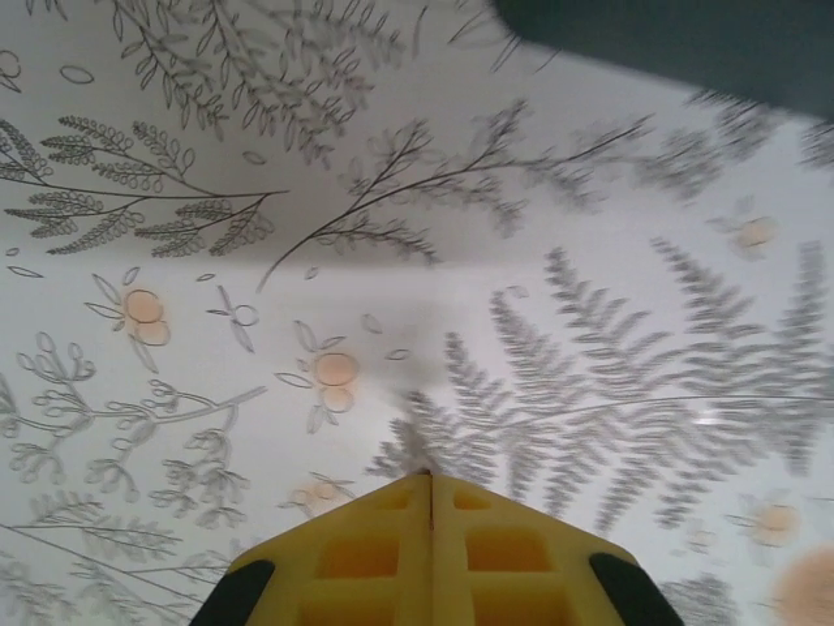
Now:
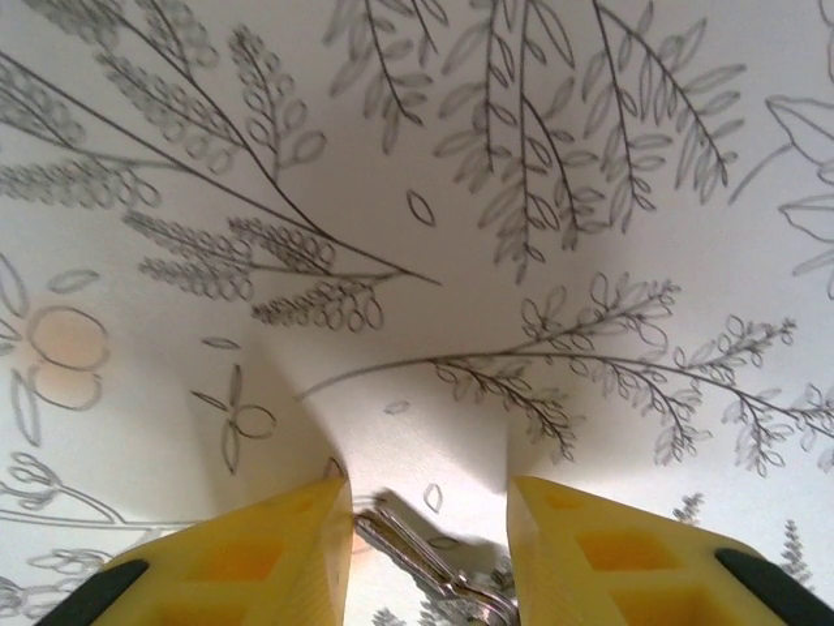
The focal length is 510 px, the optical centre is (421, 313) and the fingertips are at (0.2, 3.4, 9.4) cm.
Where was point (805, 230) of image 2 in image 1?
[474, 46]
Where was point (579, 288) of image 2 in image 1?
[364, 153]
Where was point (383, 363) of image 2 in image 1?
[287, 250]
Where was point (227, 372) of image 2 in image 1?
[217, 292]
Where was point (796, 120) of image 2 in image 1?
out of view
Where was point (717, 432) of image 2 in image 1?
[530, 197]
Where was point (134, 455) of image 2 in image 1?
[201, 361]
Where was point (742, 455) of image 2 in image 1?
[564, 205]
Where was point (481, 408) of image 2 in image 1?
[358, 252]
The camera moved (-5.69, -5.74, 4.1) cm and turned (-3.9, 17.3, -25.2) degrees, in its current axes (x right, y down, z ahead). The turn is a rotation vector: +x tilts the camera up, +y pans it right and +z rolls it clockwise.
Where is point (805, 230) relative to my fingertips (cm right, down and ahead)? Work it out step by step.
In image 1: (474, 46)
Lens distortion: small
Corrected for the turn = (474, 46) rotated by (3.9, -17.3, 25.2) degrees = (442, 23)
Shift in x = 442 - 805 = -363 px
Pixels from centre = 442 - 421 = 21 px
Depth = (focal length * move right - pixels from centre * move ahead) / shift = (510 * (-5.69) - 21 * 4.1) / (-363) = (-2901.9 - 86.1) / (-363) = -2988 / (-363) = 8.2 cm
Right of the camera = (x - centre x) * depth / focal length = (805 - 421) * 8.2 / 510 = 6.2 cm
Down from the camera = (y - centre y) * depth / focal length = (230 - 313) * 8.2 / 510 = -1.3 cm
From the fingertips = (right, down, depth) - fingertips = (6.2, -1.3, 8.2) - (0.2, 3.4, 9.4) = (6.0, -4.7, -1.2) cm
Between the fingers? no
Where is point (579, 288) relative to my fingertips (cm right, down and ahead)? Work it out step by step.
In image 1: (364, 153)
Lens distortion: small
Corrected for the turn = (364, 153) rotated by (3.9, -17.3, 25.2) degrees = (291, 59)
Shift in x = 291 - 579 = -288 px
Pixels from centre = 291 - 421 = -130 px
Depth = (focal length * move right - pixels from centre * move ahead) / shift = (510 * (-5.69) - (-130) * 4.1) / (-288) = (-2901.9 - (-533)) / (-288) = -2368.9 / (-288) = 8.2 cm
Right of the camera = (x - centre x) * depth / focal length = (579 - 421) * 8.2 / 510 = 2.5 cm
Down from the camera = (y - centre y) * depth / focal length = (288 - 313) * 8.2 / 510 = -0.4 cm
From the fingertips = (right, down, depth) - fingertips = (2.5, -0.4, 8.2) - (0.2, 3.4, 9.4) = (2.3, -3.8, -1.2) cm
Between the fingers? no
